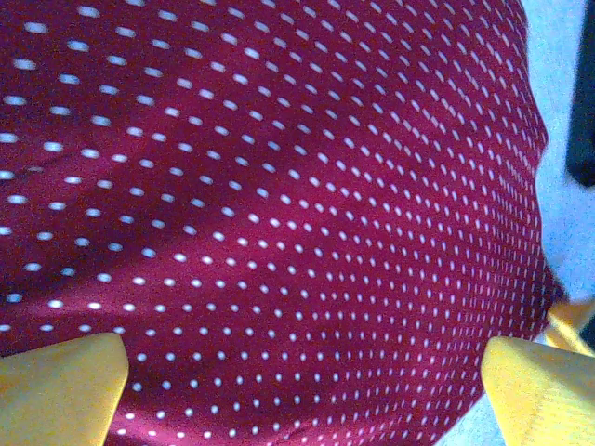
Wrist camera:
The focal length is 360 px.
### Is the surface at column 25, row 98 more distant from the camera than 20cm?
no

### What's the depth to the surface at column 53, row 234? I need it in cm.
Approximately 13.6cm.

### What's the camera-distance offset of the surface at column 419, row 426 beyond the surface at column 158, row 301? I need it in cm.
Just about 12.2cm.

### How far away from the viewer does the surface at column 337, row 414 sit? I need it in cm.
I'd say 22.2cm.

